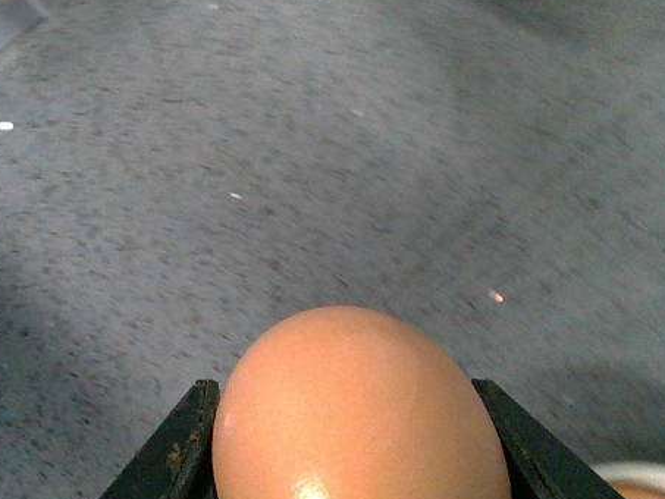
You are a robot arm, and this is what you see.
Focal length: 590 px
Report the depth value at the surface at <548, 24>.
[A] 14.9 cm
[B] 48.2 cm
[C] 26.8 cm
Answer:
C
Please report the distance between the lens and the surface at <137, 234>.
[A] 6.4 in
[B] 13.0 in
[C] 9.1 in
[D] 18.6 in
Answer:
C
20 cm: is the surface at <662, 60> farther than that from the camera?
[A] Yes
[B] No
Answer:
A
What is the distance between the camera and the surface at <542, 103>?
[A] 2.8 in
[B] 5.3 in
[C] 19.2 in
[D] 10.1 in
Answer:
D
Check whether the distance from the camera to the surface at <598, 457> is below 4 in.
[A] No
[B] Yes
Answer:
A
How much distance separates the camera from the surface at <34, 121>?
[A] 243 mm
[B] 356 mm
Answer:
A
